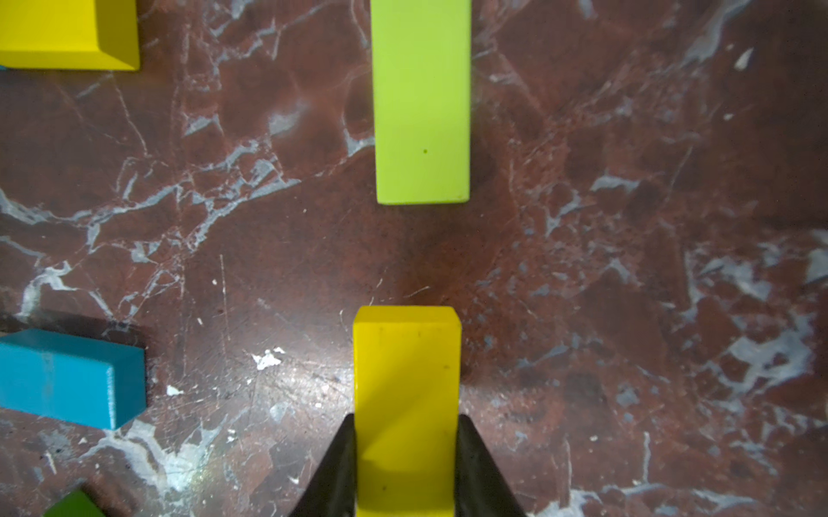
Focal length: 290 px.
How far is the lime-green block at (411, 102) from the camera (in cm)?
9.0
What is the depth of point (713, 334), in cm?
10.3
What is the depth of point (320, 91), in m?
0.107
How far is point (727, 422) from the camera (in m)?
0.107
